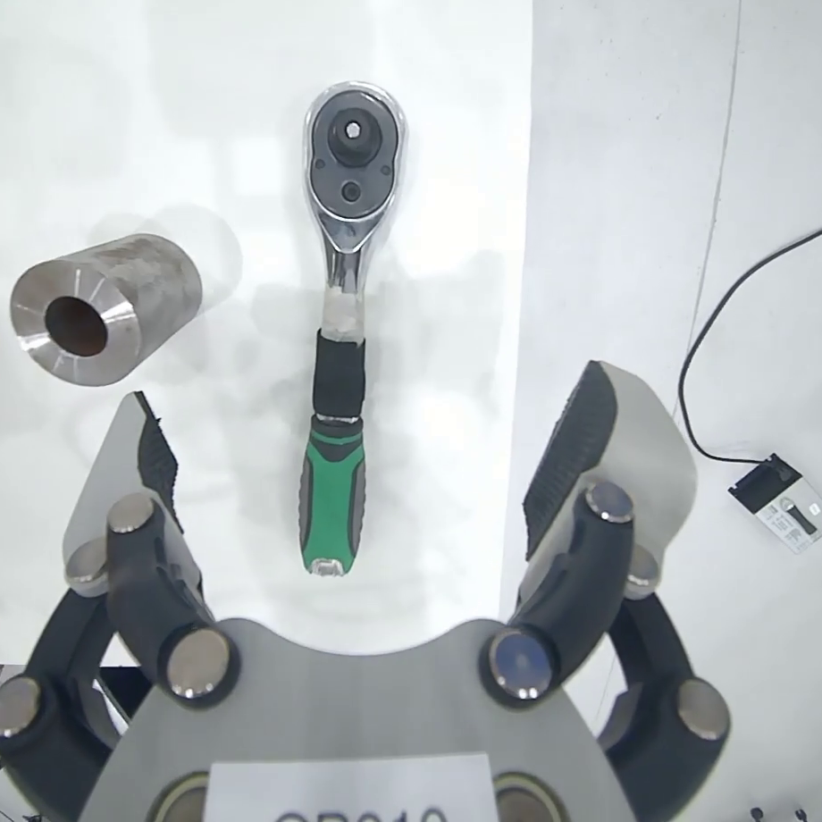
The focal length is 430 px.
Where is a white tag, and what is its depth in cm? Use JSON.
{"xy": [347, 791], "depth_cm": 4.7}
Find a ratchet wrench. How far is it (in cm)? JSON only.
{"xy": [344, 308], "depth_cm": 15.8}
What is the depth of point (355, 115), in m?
0.127
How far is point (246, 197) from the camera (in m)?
0.154
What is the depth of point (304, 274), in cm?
16.7
